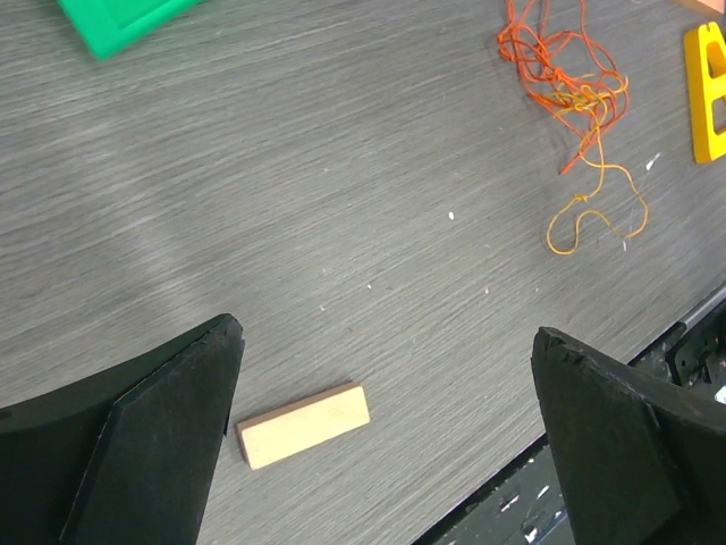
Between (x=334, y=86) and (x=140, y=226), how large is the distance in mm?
143

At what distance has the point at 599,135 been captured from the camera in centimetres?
40.7

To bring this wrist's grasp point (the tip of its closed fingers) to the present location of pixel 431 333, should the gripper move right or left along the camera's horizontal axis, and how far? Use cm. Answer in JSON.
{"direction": "right", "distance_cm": 4.1}

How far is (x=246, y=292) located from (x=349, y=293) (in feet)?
0.211

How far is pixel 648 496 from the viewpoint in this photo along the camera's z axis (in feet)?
0.257

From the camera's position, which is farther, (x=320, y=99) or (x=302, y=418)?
(x=320, y=99)

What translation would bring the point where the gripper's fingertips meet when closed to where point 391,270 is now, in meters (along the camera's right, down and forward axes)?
(0.013, -0.020, 0.178)

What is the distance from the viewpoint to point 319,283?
12.06 inches

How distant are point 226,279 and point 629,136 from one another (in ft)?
1.214

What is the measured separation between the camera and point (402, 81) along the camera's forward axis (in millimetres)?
331

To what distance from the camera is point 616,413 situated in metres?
0.090

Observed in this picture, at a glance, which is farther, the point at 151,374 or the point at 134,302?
the point at 134,302

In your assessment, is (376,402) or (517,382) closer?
(376,402)

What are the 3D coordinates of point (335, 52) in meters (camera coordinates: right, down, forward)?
(-0.017, -0.139, 0.312)

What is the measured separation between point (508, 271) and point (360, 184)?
13.5 cm

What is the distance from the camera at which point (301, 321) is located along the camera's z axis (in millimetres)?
302

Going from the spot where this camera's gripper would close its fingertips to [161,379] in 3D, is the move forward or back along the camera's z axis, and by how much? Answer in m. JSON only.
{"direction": "back", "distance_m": 0.049}

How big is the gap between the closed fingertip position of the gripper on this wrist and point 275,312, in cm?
15.8

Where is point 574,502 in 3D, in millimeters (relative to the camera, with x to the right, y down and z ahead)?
(49, 54, 110)

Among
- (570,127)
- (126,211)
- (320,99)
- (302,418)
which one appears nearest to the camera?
(126,211)

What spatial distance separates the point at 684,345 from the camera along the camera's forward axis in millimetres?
441

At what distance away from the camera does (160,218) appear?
271 mm

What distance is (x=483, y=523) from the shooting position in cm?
35.4

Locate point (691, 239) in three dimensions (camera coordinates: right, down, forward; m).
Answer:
(0.326, -0.033, 0.462)

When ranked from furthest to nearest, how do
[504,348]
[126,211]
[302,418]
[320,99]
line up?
1. [504,348]
2. [320,99]
3. [302,418]
4. [126,211]

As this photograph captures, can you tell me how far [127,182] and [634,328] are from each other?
0.414 meters

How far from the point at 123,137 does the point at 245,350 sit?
0.430ft
